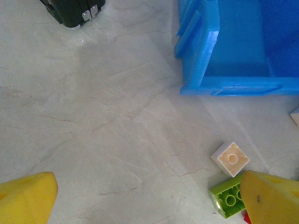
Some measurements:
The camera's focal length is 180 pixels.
Right or left: which way to slide the gripper toward the cream lego at (230, 159)? Answer: right
Where do I need to move, side to side and up and down, to be pointing at the green lego at (228, 198) (meters)? No need to be exact. Answer: right 0.10 m, then down 0.12 m
Along the line the hand is pointing, how far ahead of the fingertips does the cream lego at (230, 159) lie (meters)? No need to be exact. Answer: approximately 0.11 m
Along the gripper's pointing direction, how far is the fingertip plane from the green lego at (228, 198) (meters)? No need to be exact. Answer: approximately 0.09 m
